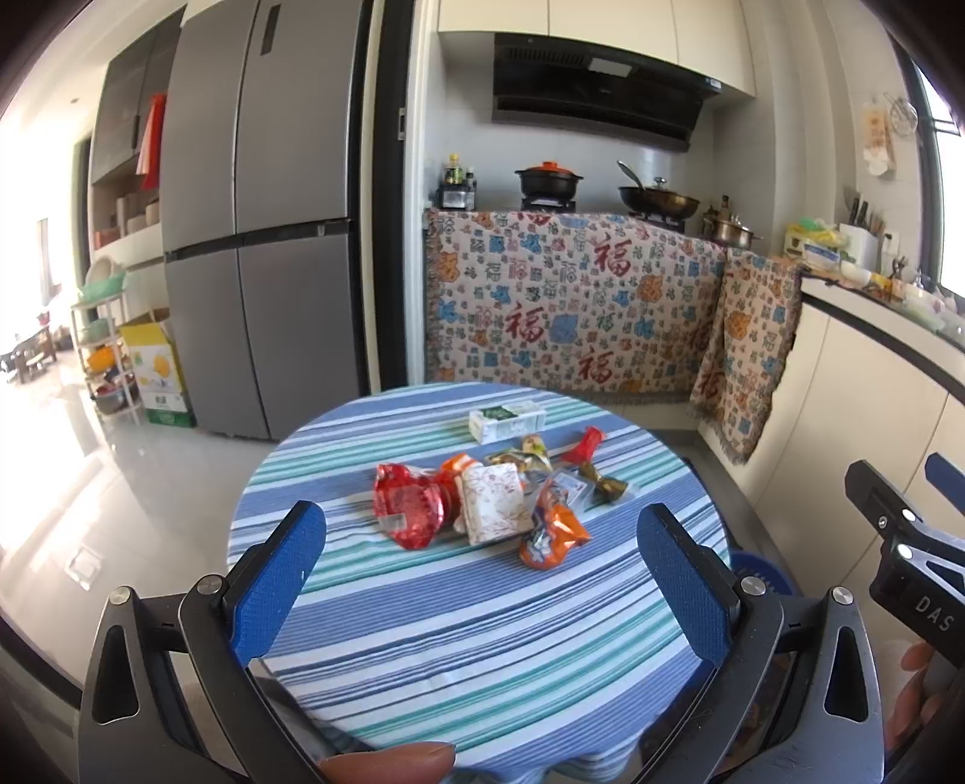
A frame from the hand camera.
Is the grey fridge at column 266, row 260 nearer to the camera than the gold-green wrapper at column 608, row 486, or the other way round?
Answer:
The gold-green wrapper is nearer the lens.
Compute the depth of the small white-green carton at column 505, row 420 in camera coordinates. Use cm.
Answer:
54.1 centimetres, roughly.
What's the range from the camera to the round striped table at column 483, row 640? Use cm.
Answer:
27.0 centimetres, roughly.
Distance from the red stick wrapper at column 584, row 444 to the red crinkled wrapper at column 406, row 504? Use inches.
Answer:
Approximately 10.4 inches.
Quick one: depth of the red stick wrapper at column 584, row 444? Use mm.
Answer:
About 502 millimetres from the camera.
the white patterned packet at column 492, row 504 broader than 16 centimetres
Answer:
nope
